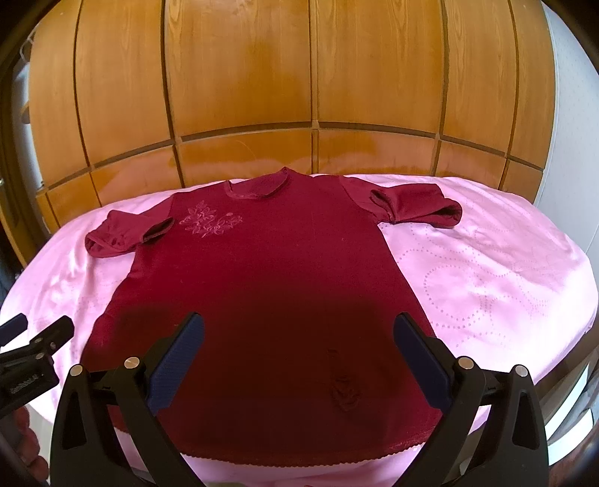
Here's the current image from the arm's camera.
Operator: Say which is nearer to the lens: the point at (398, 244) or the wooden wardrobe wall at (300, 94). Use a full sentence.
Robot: Between the point at (398, 244) and the wooden wardrobe wall at (300, 94), the one more in the foreground is the point at (398, 244).
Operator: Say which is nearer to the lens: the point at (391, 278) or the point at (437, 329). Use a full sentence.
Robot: Between the point at (391, 278) and the point at (437, 329), the one more in the foreground is the point at (437, 329).
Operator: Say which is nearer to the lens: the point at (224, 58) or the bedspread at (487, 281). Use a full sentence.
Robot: Between the point at (224, 58) and the bedspread at (487, 281), the one more in the foreground is the bedspread at (487, 281).
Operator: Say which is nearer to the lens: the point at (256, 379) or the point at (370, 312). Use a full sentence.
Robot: Between the point at (256, 379) and the point at (370, 312), the one more in the foreground is the point at (256, 379).
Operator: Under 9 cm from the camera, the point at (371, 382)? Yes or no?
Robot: No
